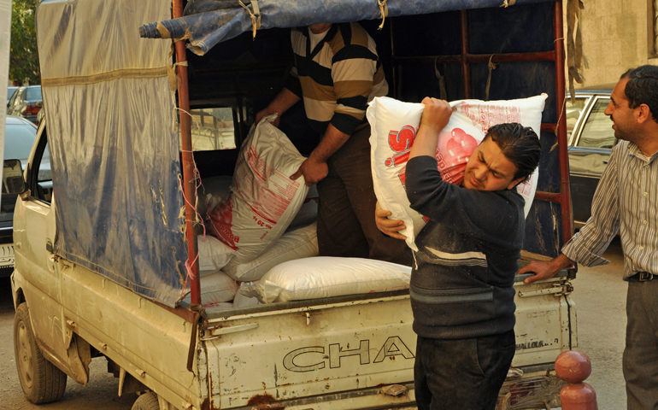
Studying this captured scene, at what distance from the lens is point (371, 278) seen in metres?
2.99

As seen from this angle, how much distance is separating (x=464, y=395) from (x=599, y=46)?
41.0 feet

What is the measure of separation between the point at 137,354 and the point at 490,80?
2.35 metres

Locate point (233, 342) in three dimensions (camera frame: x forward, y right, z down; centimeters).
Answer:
(269, -36, 52)

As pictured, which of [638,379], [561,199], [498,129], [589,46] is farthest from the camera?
[589,46]

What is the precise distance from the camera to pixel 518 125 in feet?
7.75

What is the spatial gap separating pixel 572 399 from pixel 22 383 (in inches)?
161

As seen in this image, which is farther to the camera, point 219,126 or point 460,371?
point 219,126

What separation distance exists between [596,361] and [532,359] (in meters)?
2.36

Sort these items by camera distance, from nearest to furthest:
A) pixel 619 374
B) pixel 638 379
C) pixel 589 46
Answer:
1. pixel 638 379
2. pixel 619 374
3. pixel 589 46

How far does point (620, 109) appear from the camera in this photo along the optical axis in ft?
8.99

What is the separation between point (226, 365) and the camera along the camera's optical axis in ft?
8.72

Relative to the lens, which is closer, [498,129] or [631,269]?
[498,129]

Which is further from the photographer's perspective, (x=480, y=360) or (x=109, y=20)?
(x=109, y=20)

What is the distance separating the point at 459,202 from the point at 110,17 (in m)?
1.84

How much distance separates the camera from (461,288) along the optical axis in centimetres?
242

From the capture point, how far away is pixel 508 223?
2379mm

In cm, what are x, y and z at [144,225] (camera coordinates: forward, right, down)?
(307, -79, 9)

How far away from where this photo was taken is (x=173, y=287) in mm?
2842

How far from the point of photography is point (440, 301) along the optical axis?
7.95ft

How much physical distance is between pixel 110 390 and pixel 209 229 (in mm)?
1957

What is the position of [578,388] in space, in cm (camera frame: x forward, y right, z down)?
(255, 89, 65)

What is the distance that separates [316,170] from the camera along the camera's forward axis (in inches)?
147
